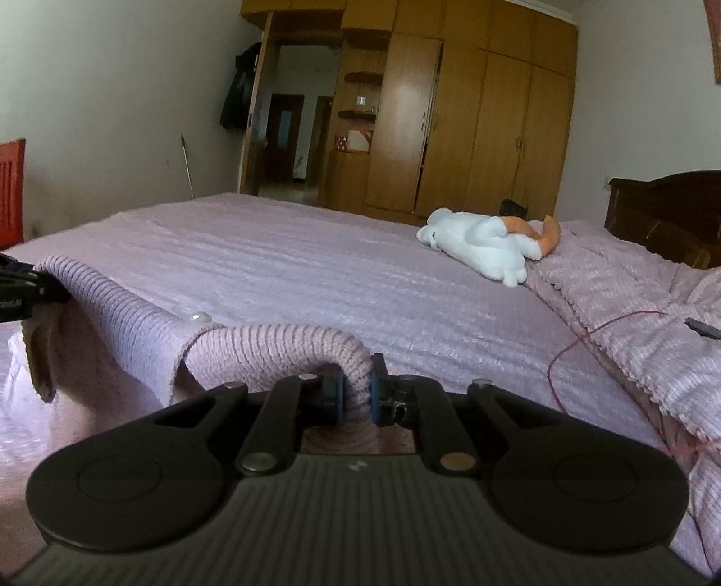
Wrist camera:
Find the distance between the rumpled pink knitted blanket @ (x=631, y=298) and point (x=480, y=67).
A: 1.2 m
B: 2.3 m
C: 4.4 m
B

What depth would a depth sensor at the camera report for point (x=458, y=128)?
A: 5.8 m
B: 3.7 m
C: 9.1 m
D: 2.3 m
D

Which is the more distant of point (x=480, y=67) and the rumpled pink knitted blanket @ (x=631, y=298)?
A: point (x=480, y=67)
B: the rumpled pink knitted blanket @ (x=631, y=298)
A

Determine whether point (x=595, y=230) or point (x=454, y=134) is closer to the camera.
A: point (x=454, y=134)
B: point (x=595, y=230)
B

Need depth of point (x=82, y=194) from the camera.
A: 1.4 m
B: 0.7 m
A

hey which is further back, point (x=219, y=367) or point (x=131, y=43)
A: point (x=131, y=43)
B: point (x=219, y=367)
A

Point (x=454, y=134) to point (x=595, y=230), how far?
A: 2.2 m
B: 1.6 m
B

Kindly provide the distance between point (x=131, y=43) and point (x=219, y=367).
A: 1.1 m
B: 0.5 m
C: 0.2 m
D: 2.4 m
D

